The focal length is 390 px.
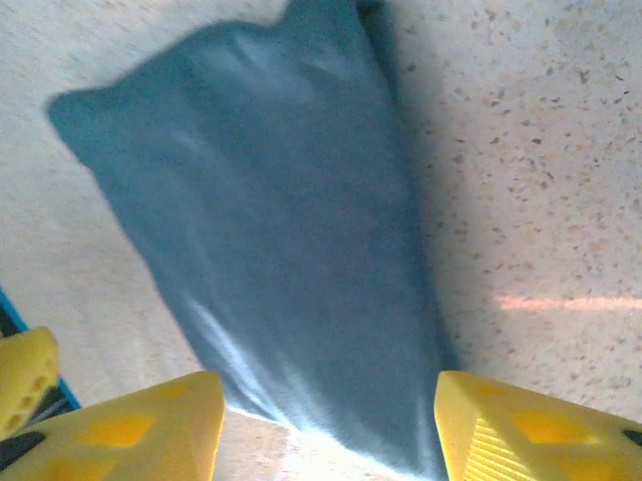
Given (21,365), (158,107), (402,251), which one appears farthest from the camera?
(21,365)

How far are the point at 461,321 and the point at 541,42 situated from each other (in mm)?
119

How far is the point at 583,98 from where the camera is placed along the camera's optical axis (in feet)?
0.411

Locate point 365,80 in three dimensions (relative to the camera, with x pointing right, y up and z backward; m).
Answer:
(0.014, 0.053, -0.127)

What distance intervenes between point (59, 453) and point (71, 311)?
464 millimetres

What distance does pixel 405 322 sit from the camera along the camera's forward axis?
0.524ft

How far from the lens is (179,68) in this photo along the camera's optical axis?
0.163 m

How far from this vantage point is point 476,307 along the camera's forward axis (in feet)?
0.588

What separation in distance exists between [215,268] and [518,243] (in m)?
0.144

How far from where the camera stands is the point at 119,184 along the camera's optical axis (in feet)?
0.732

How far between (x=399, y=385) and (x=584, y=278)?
0.086 metres

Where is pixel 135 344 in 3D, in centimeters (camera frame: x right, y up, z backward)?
(-18.9, -10.1, -39.6)

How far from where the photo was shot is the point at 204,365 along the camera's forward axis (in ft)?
0.911

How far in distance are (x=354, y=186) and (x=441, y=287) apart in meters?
0.071

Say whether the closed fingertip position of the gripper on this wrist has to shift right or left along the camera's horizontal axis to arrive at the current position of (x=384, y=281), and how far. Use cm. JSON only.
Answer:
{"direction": "right", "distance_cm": 2.4}

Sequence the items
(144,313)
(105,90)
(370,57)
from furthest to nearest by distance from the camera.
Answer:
(144,313)
(105,90)
(370,57)

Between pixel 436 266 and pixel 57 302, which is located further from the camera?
pixel 57 302

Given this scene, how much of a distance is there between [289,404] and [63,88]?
25.4 cm

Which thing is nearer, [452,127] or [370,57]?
[370,57]

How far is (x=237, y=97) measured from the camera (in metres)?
0.154

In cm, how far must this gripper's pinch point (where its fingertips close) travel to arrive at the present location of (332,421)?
11.9

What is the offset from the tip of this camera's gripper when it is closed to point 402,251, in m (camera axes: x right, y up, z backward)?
(0.029, 0.032, -0.056)

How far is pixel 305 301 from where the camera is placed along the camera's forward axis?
0.183 metres

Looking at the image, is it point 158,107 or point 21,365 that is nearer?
point 158,107

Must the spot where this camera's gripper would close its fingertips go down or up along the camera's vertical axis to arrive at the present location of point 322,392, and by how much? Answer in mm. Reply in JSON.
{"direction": "down", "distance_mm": 39}

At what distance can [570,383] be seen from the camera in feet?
0.566

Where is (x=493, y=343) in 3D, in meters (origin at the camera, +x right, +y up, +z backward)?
(0.080, -0.046, -0.183)
